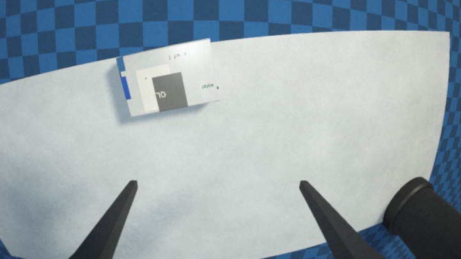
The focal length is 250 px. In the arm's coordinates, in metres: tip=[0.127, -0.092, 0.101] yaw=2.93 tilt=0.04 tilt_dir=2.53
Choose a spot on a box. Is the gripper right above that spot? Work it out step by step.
Box: pixel (169, 77)
Where the gripper would land: (210, 126)
Gap right in the image ≈ -0.032 m
Gap up in the image ≈ 0.044 m
Image right, in the arm's axes = (cos(yaw), sin(yaw)) = (cos(2.93), sin(2.93)) = (-0.978, 0.210)
Image up, in the arm's axes = (-sin(yaw), cos(yaw)) = (-0.210, -0.978)
Move = gap right × image right + gap up × image up = -0.032 × (-0.978, 0.210) + 0.044 × (-0.210, -0.978) = (0.022, -0.050) m
New position = tip + move = (0.127, -0.092) + (0.022, -0.050) = (0.149, -0.142) m
Length of the move = √(0.022² + (-0.050)²) = 0.055 m
Lined up (within 0.02 m)? 0.055 ≥ 0.02, so no
